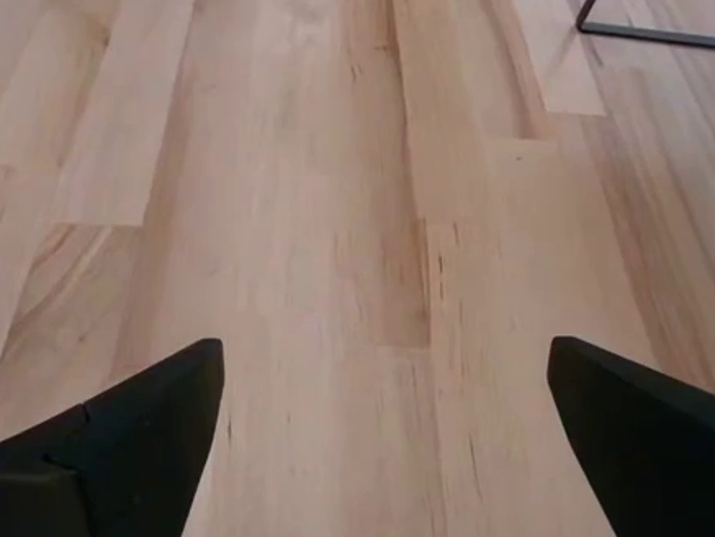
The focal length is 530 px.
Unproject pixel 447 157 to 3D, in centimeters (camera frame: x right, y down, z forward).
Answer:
(5.2, -6.4, 30.8)

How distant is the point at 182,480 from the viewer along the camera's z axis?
0.282 ft

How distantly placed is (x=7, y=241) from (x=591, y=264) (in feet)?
0.951

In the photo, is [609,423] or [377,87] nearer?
[609,423]

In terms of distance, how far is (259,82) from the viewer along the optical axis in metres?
0.320

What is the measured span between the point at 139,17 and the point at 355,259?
0.222 metres

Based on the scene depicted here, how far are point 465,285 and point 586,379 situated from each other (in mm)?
173

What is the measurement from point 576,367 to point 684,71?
38.0 centimetres

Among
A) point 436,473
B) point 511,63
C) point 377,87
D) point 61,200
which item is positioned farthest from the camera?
point 511,63

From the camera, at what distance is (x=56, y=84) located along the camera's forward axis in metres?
0.299

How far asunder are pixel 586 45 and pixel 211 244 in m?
0.305

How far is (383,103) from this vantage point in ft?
1.066

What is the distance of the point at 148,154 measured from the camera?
28.2 cm

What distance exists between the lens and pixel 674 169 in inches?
12.92

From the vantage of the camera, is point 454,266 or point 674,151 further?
point 674,151

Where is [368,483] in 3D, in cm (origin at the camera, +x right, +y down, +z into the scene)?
(0.4, 8.5, 21.2)

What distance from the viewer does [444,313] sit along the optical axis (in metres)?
0.256

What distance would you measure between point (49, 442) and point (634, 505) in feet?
0.274

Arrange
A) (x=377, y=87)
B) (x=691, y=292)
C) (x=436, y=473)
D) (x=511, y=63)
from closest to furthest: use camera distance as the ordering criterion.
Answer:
(x=436, y=473) → (x=691, y=292) → (x=377, y=87) → (x=511, y=63)

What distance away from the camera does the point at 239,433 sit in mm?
215

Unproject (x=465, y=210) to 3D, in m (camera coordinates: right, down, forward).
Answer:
(0.058, -0.031, 0.290)

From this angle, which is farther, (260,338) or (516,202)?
(516,202)

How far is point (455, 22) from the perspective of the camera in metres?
0.377
